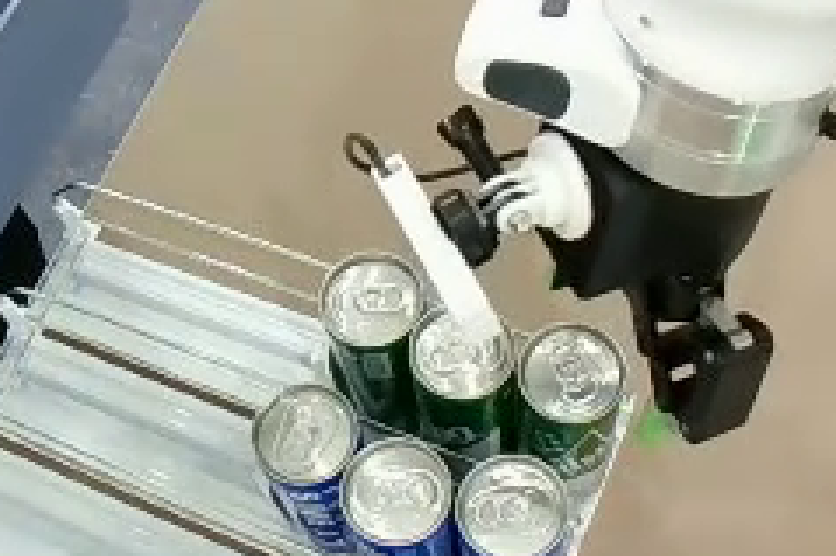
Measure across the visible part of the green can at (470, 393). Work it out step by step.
Real size ≈ 4.5 cm
Edges: (418, 393), (512, 393)
Size in the image = 512 − 418 = 94 px
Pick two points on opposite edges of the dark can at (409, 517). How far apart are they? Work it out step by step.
Real size ≈ 4.6 cm
Edges: (348, 522), (449, 515)
Size in the image = √((449 − 348)² + (522 − 515)²) = 101 px
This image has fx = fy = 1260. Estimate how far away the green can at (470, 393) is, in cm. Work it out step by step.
Depth = focal length × real size / size in the image = 1260 × 4.5 / 94 = 60.3 cm
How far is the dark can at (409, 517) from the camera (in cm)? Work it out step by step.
Depth = focal length × real size / size in the image = 1260 × 4.6 / 101 = 57.4 cm
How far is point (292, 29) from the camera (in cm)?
86.0
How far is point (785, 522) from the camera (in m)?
0.67
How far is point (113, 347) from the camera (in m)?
0.78
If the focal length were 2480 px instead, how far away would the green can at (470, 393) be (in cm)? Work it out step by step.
Depth = focal length × real size / size in the image = 2480 × 4.5 / 94 = 118.7 cm
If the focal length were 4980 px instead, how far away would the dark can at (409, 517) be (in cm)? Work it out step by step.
Depth = focal length × real size / size in the image = 4980 × 4.6 / 101 = 226.8 cm
